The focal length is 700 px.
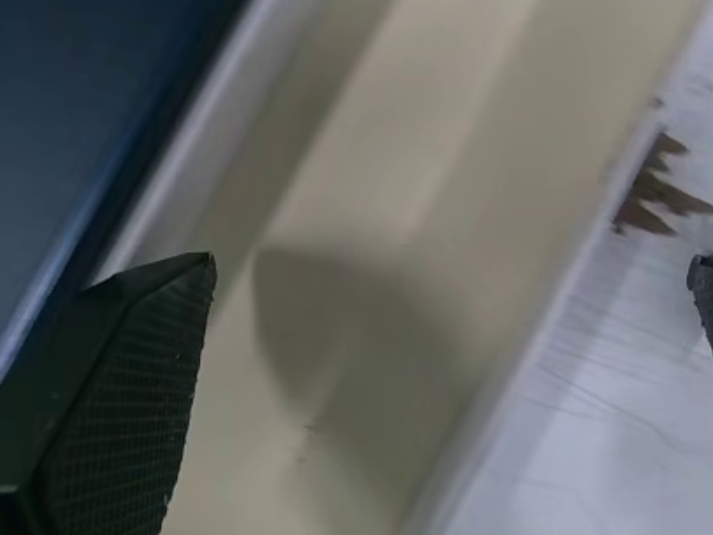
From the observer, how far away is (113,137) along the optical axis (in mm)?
90

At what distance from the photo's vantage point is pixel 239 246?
118mm

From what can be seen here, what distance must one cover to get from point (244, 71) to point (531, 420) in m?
0.072

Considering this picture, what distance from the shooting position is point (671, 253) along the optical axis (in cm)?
11.0

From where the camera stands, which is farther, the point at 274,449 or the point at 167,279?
the point at 274,449

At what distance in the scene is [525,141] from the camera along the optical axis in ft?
0.372

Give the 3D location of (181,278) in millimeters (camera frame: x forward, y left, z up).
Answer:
(87, 22, -1)

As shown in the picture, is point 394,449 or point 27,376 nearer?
point 27,376

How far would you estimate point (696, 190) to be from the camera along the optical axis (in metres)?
0.109

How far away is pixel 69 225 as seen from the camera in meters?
0.091

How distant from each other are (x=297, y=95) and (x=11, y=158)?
4.6 centimetres

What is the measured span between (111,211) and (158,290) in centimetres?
1.5

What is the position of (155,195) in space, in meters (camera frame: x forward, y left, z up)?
(0.092, 0.026, 0.010)

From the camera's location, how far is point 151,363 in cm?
8.0

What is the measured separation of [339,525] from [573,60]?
0.086 metres

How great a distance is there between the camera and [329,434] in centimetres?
11.7

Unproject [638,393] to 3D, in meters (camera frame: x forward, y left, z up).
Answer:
(0.114, -0.047, -0.021)

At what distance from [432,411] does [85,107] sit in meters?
0.070

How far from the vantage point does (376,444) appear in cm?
11.6

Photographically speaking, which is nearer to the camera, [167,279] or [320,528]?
[167,279]
